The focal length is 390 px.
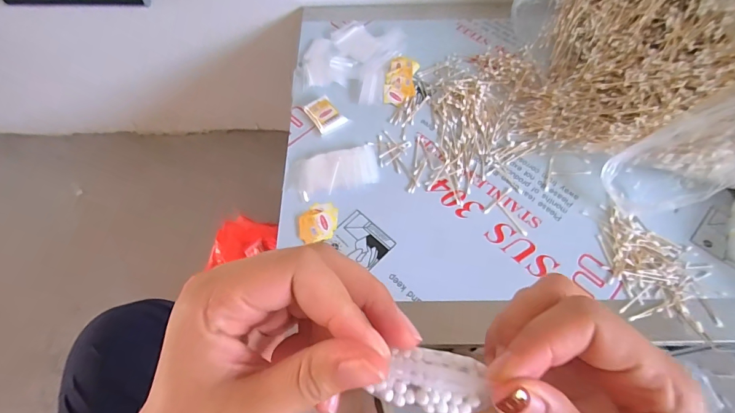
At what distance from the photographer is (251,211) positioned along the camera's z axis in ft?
4.08

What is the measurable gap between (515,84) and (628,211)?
32.6cm

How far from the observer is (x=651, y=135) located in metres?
0.62

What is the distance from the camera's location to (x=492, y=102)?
0.77m

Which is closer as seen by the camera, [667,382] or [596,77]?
[667,382]

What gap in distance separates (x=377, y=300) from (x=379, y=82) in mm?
714

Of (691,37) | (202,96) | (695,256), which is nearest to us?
(695,256)

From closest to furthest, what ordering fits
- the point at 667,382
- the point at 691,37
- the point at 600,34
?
1. the point at 667,382
2. the point at 691,37
3. the point at 600,34

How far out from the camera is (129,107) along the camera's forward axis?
1.33m

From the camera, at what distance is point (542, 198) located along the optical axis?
0.67 meters

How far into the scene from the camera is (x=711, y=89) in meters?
0.65

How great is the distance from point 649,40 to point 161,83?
129.2 centimetres

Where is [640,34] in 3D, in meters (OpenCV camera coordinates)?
(0.515, -0.326, 0.731)

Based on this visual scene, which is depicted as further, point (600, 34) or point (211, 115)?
point (211, 115)

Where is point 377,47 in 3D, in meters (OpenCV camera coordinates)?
(0.022, -0.346, 0.843)

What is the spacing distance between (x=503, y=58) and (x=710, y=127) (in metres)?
0.39

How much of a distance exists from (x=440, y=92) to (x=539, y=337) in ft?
2.34

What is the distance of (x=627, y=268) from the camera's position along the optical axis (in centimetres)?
59.9

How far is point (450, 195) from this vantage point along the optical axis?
67.8 cm

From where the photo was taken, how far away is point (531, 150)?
0.72 metres

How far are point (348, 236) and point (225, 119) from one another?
2.950 ft

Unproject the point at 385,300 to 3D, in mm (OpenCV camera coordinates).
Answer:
(7, 37, 153)
